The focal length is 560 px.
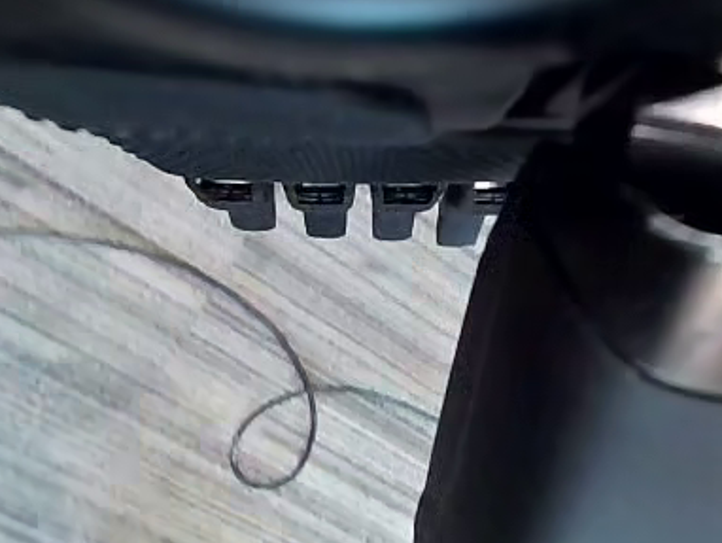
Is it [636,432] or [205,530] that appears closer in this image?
[636,432]

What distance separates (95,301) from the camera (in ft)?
1.810

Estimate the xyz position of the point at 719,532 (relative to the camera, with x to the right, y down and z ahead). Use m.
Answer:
(0.030, 0.022, 0.045)

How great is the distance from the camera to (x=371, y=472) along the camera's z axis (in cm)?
62.3

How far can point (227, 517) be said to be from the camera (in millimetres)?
578

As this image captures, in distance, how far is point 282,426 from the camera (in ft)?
1.963

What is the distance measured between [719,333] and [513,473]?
0.021m

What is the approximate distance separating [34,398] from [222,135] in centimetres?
57.1

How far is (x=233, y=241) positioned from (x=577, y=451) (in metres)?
0.568

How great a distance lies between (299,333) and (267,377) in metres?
0.057

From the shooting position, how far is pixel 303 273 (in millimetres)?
611

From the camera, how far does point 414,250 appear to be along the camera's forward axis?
648 millimetres

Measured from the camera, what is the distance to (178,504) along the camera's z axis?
1.855 ft

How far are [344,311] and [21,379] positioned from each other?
319mm

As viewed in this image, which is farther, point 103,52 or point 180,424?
point 180,424

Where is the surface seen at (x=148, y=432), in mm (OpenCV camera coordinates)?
(-213, 162, 561)

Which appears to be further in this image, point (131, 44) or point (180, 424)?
point (180, 424)

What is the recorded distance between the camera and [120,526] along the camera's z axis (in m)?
0.550

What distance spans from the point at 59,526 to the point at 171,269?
26.8 cm

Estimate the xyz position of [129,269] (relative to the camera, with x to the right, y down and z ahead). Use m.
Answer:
(-0.228, -0.001, 0.561)

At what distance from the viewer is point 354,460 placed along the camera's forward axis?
0.618m
